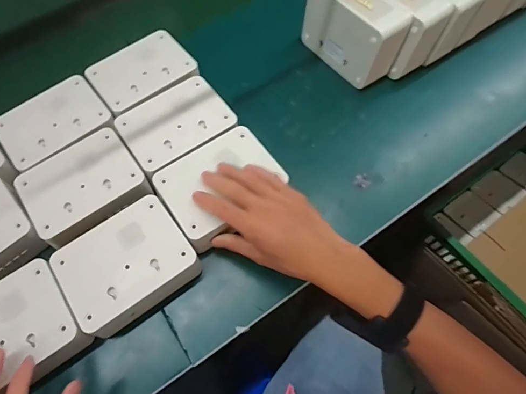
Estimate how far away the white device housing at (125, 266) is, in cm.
40.4
